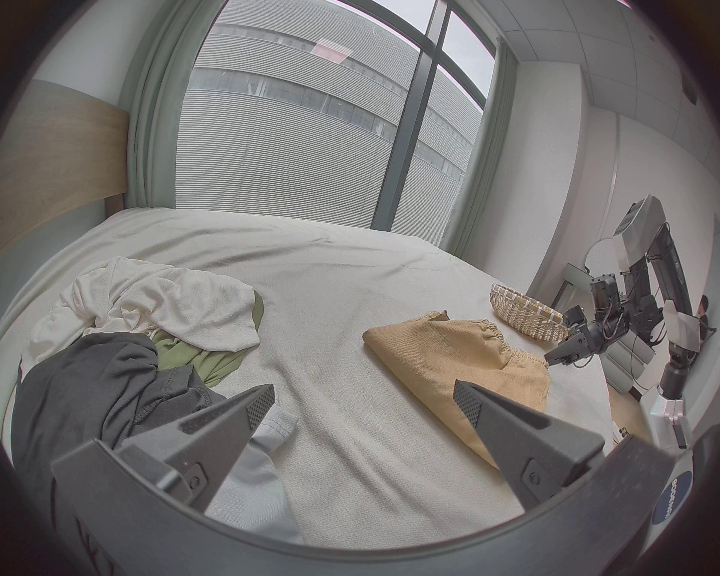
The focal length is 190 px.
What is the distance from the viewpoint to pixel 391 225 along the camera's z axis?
1.42 m

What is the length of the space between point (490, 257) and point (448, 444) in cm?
205.3

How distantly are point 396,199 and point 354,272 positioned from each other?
108.9cm

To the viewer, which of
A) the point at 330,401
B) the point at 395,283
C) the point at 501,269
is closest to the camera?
the point at 330,401

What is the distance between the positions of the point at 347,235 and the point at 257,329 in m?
0.71

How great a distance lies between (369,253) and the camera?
0.69 metres

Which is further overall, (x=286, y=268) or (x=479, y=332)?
(x=286, y=268)

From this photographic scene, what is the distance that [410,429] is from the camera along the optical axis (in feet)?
0.57

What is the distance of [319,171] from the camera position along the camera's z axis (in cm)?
109.1

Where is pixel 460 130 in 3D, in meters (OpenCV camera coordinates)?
(0.893, -1.393, 1.293)

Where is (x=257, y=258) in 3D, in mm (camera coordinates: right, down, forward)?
(-236, -69, 416)

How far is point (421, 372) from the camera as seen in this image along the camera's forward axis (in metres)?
0.21

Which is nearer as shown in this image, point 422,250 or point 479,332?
point 479,332

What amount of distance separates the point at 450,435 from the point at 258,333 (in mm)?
269

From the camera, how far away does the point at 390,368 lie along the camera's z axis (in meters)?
0.24

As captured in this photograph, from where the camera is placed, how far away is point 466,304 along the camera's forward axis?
1.692ft

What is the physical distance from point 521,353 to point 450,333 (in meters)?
0.15

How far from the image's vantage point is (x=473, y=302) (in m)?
0.54

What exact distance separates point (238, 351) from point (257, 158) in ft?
3.68

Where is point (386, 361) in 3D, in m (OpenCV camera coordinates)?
(0.035, 0.094, 0.240)

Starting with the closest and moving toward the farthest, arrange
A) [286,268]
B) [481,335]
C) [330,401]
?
[330,401]
[481,335]
[286,268]

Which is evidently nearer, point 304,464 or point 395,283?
point 304,464

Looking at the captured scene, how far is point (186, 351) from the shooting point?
15.9 centimetres
